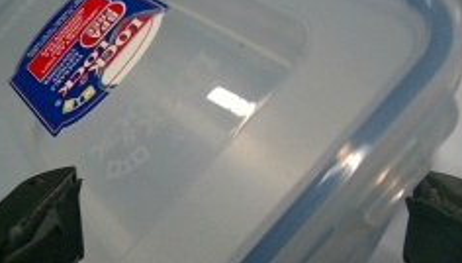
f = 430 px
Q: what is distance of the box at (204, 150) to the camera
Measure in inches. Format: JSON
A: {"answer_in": 4.1}
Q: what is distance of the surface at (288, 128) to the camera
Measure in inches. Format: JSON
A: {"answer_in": 3.9}
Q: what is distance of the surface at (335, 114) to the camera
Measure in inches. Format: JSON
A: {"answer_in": 3.7}
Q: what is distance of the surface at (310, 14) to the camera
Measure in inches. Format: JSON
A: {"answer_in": 4.4}
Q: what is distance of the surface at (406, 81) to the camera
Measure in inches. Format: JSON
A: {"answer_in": 3.6}
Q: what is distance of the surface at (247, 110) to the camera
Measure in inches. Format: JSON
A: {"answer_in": 4.1}
